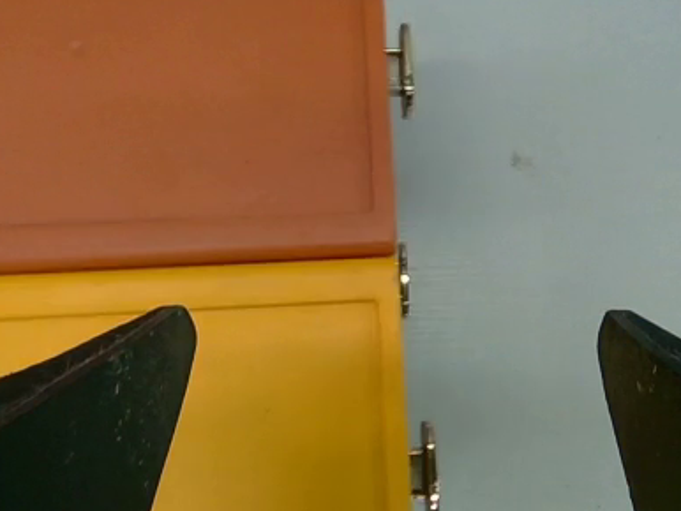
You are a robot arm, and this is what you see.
Give the depth of the orange-topped box @ (131, 73) relative to the camera. Answer in cm. Roughly is fine.
=> approx. 27 centimeters
how far between the surface at (323, 411) and the orange-topped box @ (131, 73)
Answer in cm. Roughly is fine.
=> approx. 14 centimeters
Estimate how far from the lens the surface at (408, 122) is. Answer in cm. Roughly is fine.
=> approx. 50 centimeters
The surface at (355, 462) vs the surface at (583, 342), which is nearer the lens?
=> the surface at (355, 462)
